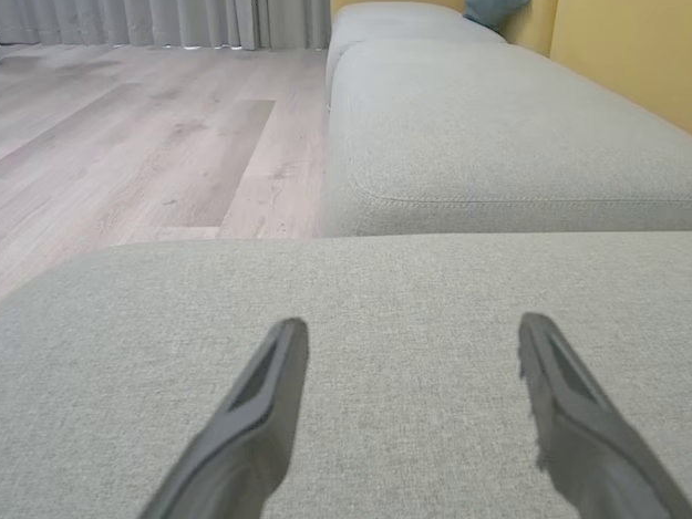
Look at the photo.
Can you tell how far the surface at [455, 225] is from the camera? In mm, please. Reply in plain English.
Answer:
Measured from the camera, the surface at [455, 225] is 592 mm away.
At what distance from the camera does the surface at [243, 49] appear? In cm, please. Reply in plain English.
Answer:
The depth of the surface at [243, 49] is 349.8 cm.
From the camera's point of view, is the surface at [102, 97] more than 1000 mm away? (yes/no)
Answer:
Yes.
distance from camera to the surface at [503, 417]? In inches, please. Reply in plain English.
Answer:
The depth of the surface at [503, 417] is 9.6 in.
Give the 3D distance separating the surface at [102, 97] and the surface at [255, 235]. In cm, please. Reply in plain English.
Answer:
Going straight from the surface at [102, 97] to the surface at [255, 235] covers 152.5 cm.
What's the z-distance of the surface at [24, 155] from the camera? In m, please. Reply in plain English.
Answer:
The estimated depth of the surface at [24, 155] from the camera is 1.743 m.
